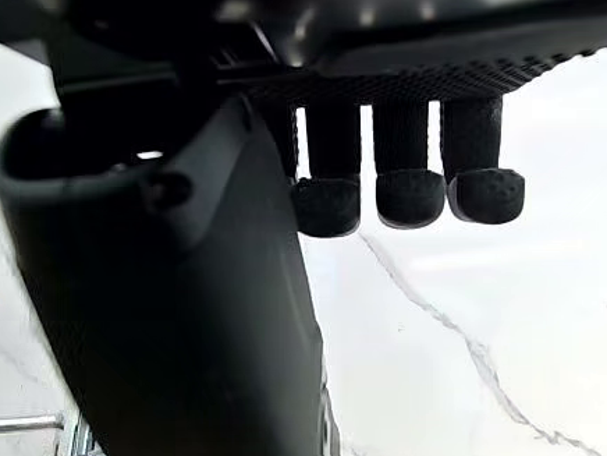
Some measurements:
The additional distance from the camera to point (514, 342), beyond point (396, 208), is 26.7 cm.
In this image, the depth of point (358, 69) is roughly 6.0 cm.
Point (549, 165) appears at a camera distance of 45.2 cm.
